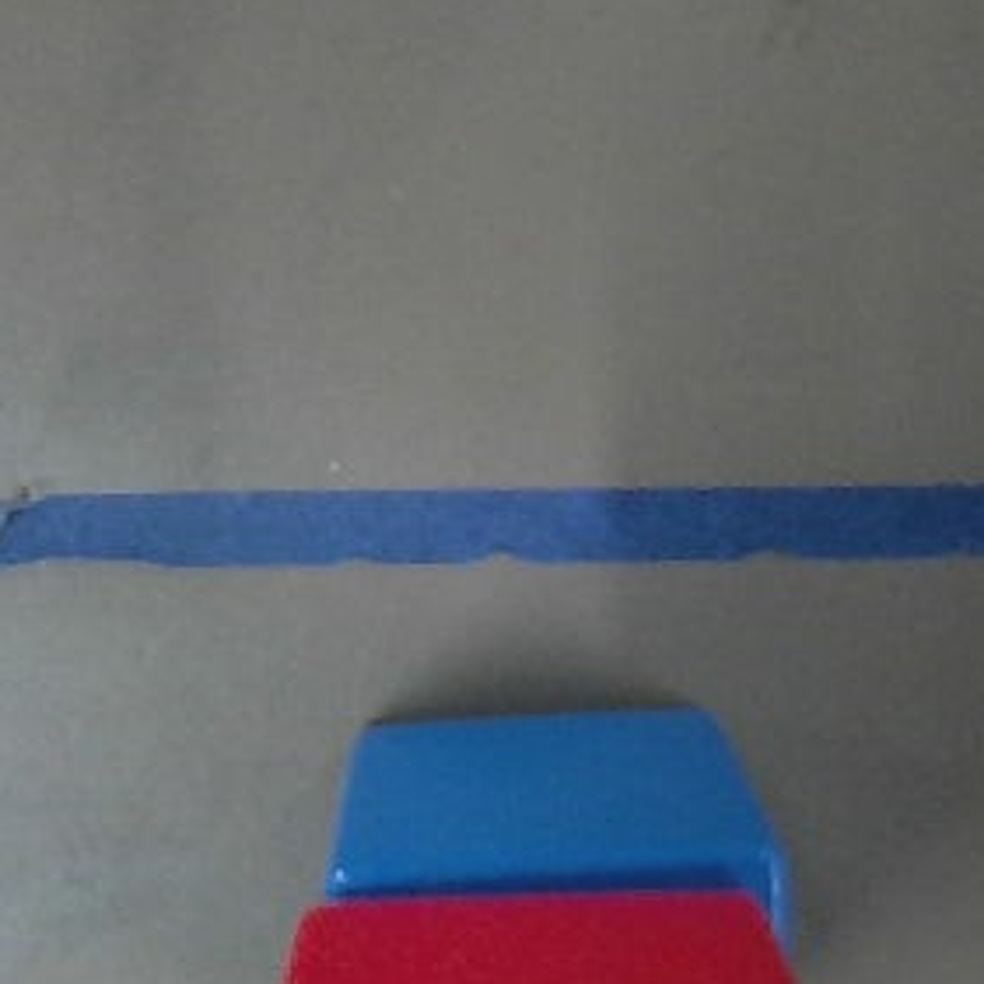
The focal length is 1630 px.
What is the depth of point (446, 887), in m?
0.173
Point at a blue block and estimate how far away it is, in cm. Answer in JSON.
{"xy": [576, 803], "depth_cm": 18.8}
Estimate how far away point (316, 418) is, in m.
0.210
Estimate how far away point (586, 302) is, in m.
0.208
